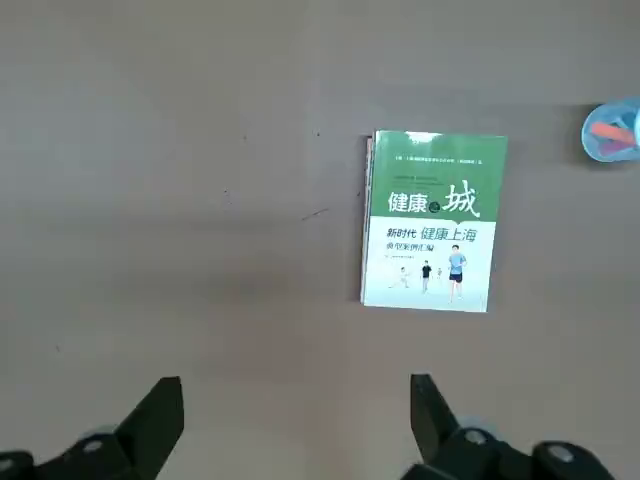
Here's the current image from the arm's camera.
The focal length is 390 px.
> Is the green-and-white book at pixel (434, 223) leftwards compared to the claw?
No
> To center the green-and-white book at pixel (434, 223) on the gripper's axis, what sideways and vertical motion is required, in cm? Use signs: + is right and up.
16.0, 3.6
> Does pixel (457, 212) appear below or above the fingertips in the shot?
Above
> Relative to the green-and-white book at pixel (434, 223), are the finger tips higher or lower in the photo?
Lower
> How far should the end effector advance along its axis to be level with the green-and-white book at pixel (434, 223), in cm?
37.6
